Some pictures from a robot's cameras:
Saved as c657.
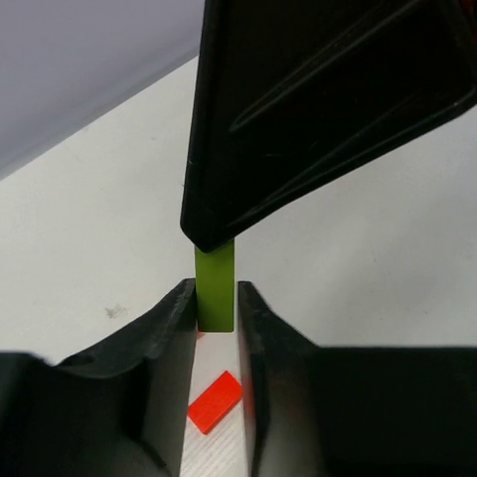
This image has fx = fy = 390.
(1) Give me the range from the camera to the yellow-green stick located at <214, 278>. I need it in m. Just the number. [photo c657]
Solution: 0.132
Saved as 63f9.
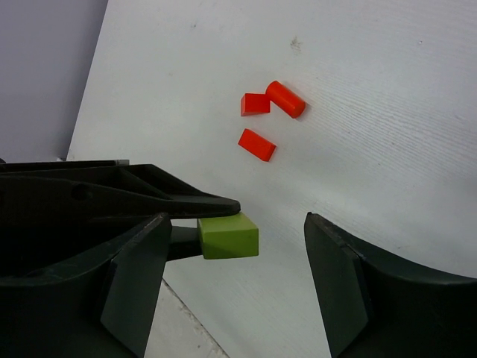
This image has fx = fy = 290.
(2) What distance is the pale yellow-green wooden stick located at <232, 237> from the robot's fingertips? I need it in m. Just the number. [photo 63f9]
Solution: 0.017
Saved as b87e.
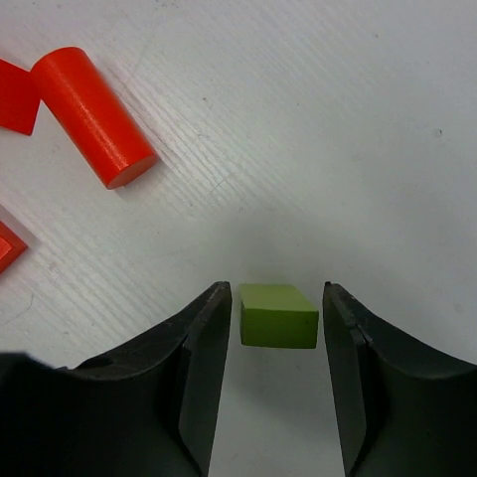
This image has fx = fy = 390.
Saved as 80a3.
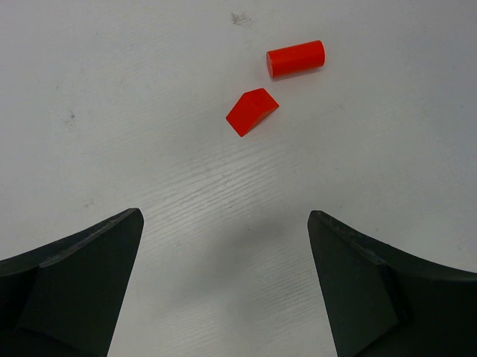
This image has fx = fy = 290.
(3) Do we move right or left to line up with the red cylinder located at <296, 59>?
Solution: right
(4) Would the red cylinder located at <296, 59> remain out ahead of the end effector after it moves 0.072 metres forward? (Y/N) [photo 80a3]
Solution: Y
